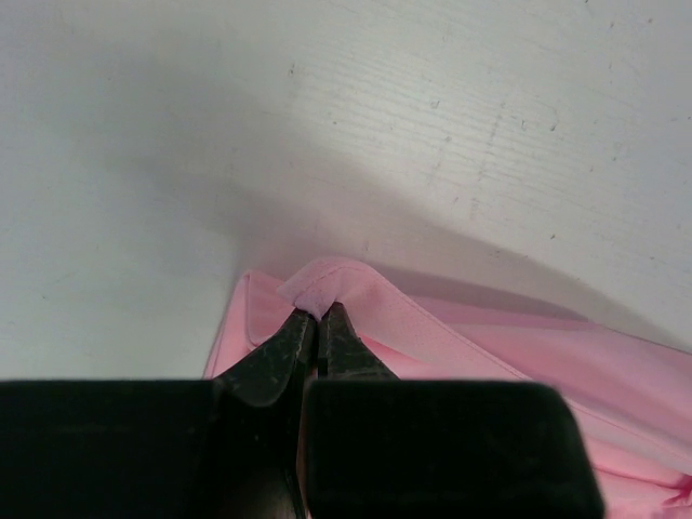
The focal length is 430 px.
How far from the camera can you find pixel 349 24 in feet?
0.66

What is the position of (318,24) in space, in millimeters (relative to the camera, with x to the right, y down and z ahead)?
(-9, -113, 199)

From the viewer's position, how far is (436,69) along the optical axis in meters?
0.21

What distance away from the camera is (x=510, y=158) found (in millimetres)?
231

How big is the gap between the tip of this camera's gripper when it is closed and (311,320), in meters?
0.02

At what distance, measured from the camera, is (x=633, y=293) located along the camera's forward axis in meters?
0.27

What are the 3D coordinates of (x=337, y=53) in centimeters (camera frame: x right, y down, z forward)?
(0.0, -10.1, 20.4)

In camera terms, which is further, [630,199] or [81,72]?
[630,199]

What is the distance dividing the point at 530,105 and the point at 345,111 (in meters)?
0.10

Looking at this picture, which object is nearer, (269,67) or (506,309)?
(269,67)

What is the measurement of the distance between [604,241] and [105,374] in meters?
0.31

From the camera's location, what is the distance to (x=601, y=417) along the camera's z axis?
299mm

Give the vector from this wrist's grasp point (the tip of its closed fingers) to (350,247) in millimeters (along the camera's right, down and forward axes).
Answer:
(13, -26, 90)

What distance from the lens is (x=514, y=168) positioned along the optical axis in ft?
0.76

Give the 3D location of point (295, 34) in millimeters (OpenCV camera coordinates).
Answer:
(-20, -108, 199)

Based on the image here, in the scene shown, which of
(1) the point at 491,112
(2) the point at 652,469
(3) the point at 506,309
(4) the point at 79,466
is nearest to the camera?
(4) the point at 79,466

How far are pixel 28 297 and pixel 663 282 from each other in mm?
382

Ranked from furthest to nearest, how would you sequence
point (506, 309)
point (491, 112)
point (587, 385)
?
point (587, 385)
point (506, 309)
point (491, 112)

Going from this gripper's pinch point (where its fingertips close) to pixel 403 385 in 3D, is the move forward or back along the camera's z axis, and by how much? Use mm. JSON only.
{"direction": "back", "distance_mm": 115}

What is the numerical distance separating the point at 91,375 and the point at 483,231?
0.25m

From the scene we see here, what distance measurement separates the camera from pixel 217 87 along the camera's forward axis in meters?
0.20

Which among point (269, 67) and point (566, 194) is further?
point (566, 194)

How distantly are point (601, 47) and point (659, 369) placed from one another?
0.22m

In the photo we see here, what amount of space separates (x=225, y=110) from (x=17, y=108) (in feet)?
0.32

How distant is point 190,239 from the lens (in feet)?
0.75

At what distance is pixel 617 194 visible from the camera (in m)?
0.24

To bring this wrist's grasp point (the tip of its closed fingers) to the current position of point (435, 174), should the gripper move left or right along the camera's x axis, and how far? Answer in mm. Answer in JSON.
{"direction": "right", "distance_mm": 58}
